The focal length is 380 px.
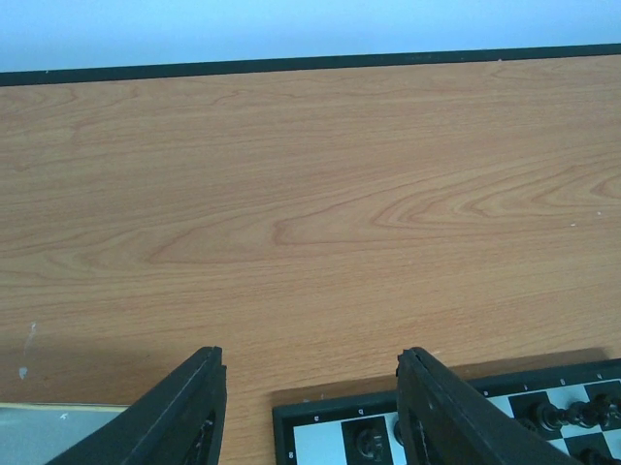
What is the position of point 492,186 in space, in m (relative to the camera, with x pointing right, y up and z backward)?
(0.186, 0.047, -0.379)

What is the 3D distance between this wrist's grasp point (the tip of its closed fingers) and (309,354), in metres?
0.209

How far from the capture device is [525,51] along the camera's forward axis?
19.53 inches

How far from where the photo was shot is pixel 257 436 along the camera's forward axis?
0.878 ft

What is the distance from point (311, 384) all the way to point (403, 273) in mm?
121

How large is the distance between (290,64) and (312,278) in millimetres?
270

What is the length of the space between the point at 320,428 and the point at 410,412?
0.636 feet

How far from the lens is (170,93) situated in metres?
0.396

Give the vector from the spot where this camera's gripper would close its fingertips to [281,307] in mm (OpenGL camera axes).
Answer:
(-22, -25, -214)

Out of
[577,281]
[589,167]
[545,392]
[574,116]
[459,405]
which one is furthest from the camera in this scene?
[574,116]

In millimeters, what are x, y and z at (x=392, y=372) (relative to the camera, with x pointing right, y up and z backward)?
(66, -108, -294)

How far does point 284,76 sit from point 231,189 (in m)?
0.156

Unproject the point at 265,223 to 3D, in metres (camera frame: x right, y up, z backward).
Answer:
(-0.038, 0.009, -0.341)

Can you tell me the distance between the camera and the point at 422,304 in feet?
1.050

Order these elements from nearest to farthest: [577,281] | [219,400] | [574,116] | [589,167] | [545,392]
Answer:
[219,400] → [545,392] → [577,281] → [589,167] → [574,116]

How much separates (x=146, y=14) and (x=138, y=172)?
167 mm

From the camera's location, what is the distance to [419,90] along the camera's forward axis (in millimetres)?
428

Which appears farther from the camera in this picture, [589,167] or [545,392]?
[589,167]

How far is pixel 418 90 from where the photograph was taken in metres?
0.428

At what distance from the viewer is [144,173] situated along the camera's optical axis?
1.155 ft

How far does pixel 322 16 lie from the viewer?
0.414 meters

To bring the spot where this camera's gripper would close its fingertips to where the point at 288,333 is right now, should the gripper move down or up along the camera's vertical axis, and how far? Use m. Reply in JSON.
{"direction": "down", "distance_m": 0.045}

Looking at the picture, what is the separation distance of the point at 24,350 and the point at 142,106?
246 mm

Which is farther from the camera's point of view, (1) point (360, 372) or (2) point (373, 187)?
(2) point (373, 187)

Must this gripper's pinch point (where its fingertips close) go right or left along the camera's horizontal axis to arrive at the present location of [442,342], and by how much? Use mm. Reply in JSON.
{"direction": "right", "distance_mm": 109}

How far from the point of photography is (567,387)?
0.284 metres

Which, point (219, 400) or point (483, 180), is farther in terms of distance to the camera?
point (483, 180)
